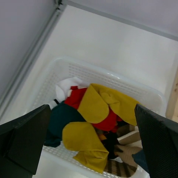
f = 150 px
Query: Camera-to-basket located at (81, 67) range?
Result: 41.8 centimetres
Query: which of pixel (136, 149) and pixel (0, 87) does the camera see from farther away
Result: pixel (0, 87)
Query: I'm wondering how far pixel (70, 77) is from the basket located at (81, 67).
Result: 8.0 centimetres
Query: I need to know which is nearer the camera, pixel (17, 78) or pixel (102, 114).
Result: pixel (102, 114)
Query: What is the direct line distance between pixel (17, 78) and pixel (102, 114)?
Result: 33.1 centimetres
